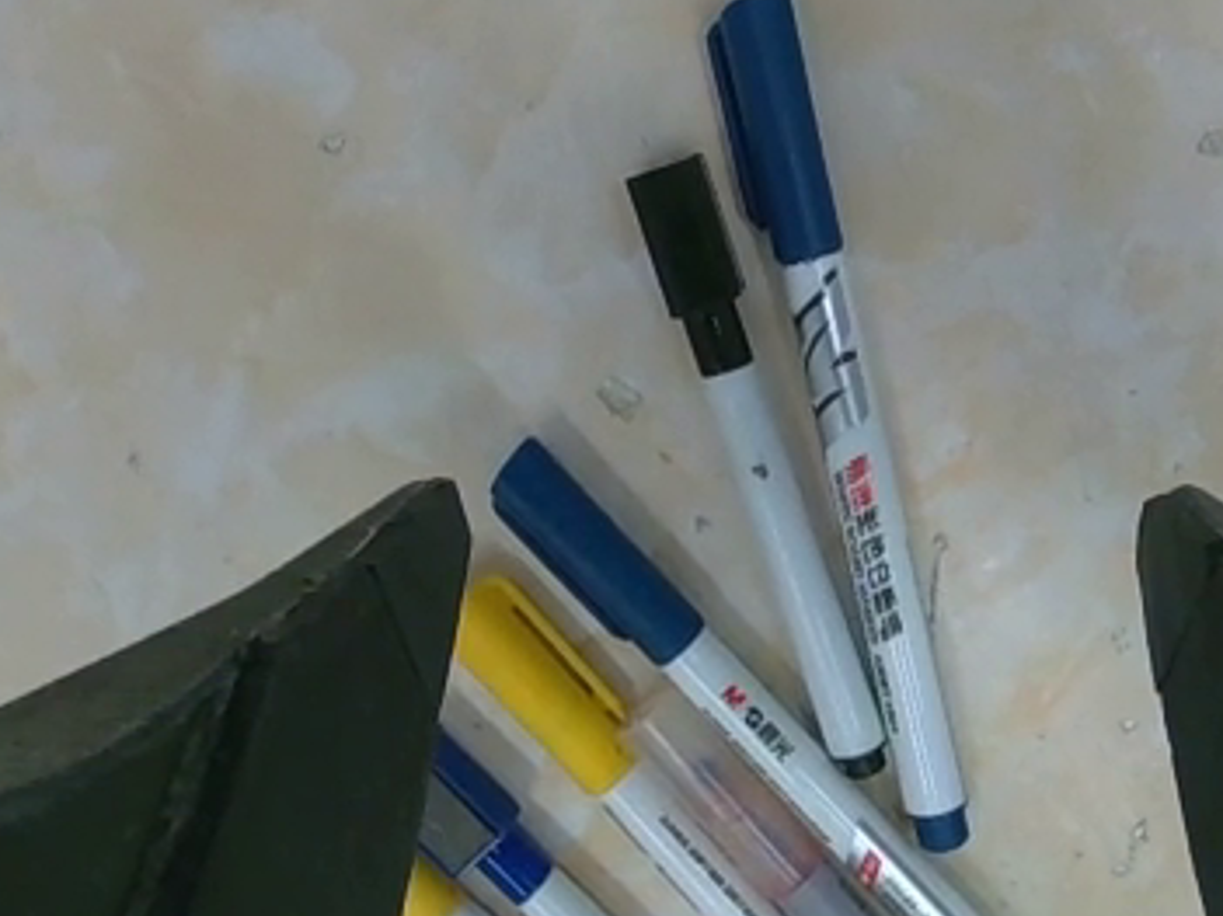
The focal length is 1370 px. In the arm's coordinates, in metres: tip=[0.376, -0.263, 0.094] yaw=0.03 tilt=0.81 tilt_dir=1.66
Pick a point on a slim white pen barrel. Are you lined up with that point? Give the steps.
Slim white pen barrel: pixel (736, 398)
Spot straight below the gripper: (837, 446)
Error right in the image ≈ -0.016 m
Error up in the image ≈ 0.007 m
Image right, in the arm's axes = (cos(yaw), sin(yaw)) = (cos(0.03), sin(0.03)) = (1.000, 0.030)
Image up, in the arm's axes = (-sin(yaw), cos(yaw)) = (-0.030, 1.000)
Move = error right × image right + error up × image up = -0.016 × (1.000, 0.030) + 0.007 × (-0.030, 1.000) = (-0.016, 0.007) m
New position = tip + move = (0.376, -0.263) + (-0.016, 0.007) = (0.360, -0.256) m
Distance to move = √((-0.016)² + 0.007²) = 0.017 m
Lined up (within 0.02 m)? 0.017 < 0.02, so yes
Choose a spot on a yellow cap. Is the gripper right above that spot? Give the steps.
Yellow cap: pixel (513, 646)
Spot straight below the gripper: (837, 446)
Error right in the image ≈ -0.053 m
Error up in the image ≈ -0.033 m
Image right, in the arm's axes = (cos(yaw), sin(yaw)) = (cos(0.03), sin(0.03)) = (1.000, 0.030)
Image up, in the arm's axes = (-sin(yaw), cos(yaw)) = (-0.030, 1.000)
Move = error right × image right + error up × image up = -0.053 × (1.000, 0.030) + (-0.033) × (-0.030, 1.000) = (-0.052, -0.035) m
New position = tip + move = (0.376, -0.263) + (-0.052, -0.035) = (0.324, -0.298) m
Distance to move = √((-0.052)² + (-0.035)²) = 0.063 m
Lined up (within 0.02 m)? 0.063 ≥ 0.02, so no
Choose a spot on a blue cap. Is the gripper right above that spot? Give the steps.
Blue cap: pixel (566, 531)
Spot straight below the gripper: (837, 446)
Error right in the image ≈ -0.043 m
Error up in the image ≈ -0.014 m
Image right, in the arm's axes = (cos(yaw), sin(yaw)) = (cos(0.03), sin(0.03)) = (1.000, 0.030)
Image up, in the arm's axes = (-sin(yaw), cos(yaw)) = (-0.030, 1.000)
Move = error right × image right + error up × image up = -0.043 × (1.000, 0.030) + (-0.014) × (-0.030, 1.000) = (-0.043, -0.015) m
New position = tip + move = (0.376, -0.263) + (-0.043, -0.015) = (0.333, -0.278) m
Distance to move = √((-0.043)² + (-0.015)²) = 0.046 m
Lined up (within 0.02 m)? 0.046 ≥ 0.02, so no
